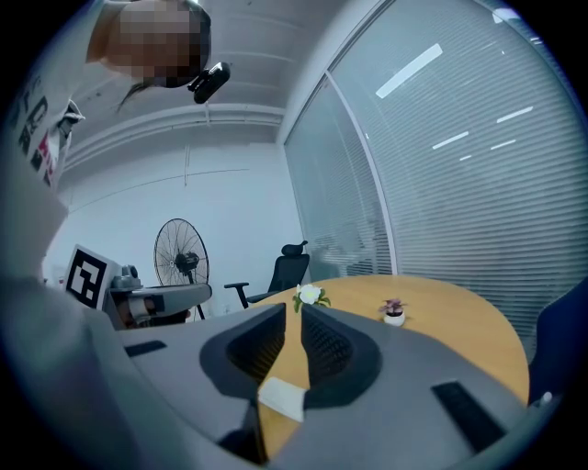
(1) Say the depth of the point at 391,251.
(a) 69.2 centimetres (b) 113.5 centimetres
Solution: (a)
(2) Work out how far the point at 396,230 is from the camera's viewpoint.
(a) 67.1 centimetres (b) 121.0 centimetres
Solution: (a)
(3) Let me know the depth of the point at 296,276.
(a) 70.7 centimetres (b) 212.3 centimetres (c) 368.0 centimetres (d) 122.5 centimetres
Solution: (d)
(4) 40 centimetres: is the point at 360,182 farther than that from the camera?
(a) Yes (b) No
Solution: (a)
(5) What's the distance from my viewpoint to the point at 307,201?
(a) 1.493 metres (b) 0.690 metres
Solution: (a)
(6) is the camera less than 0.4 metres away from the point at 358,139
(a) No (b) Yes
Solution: (a)
